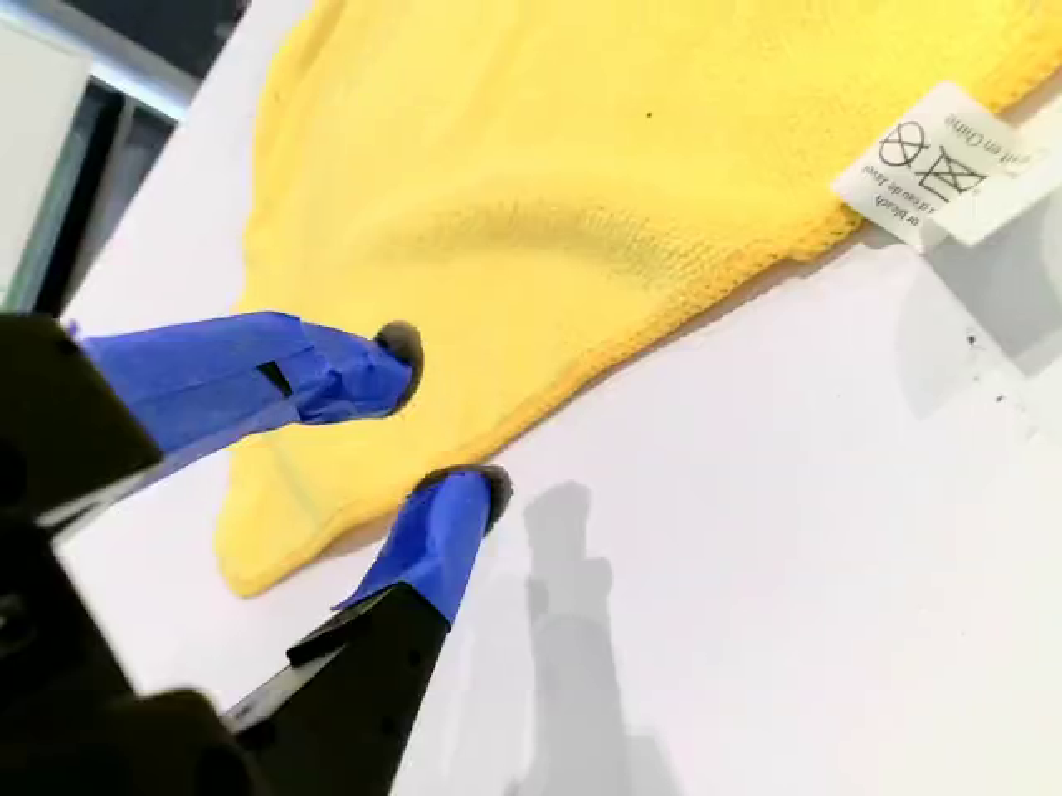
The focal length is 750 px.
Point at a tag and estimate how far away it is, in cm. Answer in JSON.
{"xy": [943, 161], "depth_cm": 11.5}
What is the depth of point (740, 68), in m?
0.161
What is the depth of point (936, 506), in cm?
10.9
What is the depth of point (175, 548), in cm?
33.4
